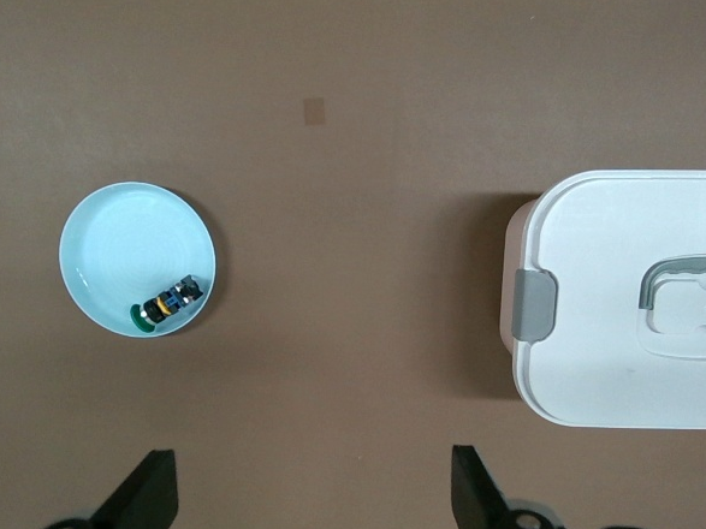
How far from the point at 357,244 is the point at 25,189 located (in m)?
0.404

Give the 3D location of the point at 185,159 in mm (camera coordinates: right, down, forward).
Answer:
(-197, -124, 548)

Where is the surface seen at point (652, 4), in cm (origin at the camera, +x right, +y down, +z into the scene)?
(33.2, -28.9, 52.9)

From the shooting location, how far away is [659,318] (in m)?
0.419

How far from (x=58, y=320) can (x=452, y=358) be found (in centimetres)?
49.8

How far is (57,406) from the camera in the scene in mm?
590

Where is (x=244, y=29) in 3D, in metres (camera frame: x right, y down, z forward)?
(-0.122, -0.265, 0.529)

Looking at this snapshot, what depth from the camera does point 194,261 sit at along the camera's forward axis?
22.09 inches

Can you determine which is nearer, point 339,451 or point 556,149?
point 556,149

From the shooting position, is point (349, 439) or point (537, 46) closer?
point (537, 46)

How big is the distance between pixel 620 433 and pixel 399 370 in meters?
0.300

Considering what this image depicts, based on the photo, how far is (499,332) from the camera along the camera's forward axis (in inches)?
22.78

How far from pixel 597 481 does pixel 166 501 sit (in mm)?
640

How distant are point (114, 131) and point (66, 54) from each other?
0.098 meters

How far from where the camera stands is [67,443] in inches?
23.49

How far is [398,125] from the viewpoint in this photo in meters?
0.544

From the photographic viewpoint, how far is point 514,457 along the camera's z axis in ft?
1.974

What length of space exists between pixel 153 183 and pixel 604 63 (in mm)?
539

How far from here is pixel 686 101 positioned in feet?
1.780

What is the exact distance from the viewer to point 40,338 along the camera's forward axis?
57.7 cm
